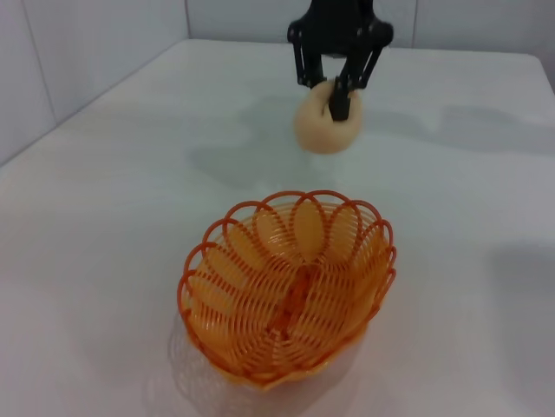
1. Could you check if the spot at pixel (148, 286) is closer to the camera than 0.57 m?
Yes.
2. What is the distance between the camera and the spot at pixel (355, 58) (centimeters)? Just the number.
43.6
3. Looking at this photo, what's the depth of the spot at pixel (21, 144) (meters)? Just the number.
0.579
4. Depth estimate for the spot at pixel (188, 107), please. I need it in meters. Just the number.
0.681
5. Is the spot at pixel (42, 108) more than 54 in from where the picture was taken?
No.
